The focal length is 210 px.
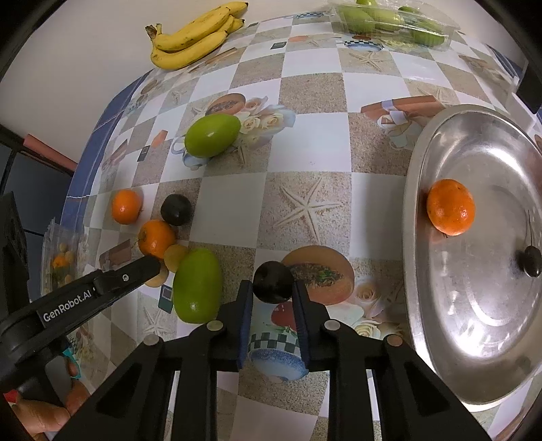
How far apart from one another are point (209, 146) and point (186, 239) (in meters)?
0.084

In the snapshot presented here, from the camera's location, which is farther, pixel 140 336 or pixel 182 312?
pixel 140 336

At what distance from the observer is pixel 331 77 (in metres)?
0.159

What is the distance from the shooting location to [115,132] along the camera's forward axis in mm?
307

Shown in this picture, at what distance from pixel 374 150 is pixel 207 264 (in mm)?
150

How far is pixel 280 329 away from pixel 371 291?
2.56 inches

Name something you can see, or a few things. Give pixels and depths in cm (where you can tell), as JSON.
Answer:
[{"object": "dark plum", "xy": [273, 282], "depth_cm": 11.9}, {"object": "steel plate", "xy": [416, 189], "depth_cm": 9.1}, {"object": "small dark fruit", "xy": [530, 261]}]

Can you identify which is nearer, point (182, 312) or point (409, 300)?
point (409, 300)

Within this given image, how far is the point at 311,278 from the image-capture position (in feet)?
0.436

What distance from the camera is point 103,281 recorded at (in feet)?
0.287

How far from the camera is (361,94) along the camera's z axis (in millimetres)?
146

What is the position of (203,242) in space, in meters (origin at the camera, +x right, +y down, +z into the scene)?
(-0.056, 0.008, 0.168)

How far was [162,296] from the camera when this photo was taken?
0.170 m

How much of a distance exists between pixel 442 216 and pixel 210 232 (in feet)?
0.555

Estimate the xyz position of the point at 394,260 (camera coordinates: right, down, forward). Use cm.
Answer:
(8.0, 1.7, 11.7)

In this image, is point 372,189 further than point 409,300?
Yes

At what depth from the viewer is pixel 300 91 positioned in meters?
0.168

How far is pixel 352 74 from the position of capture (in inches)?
6.00
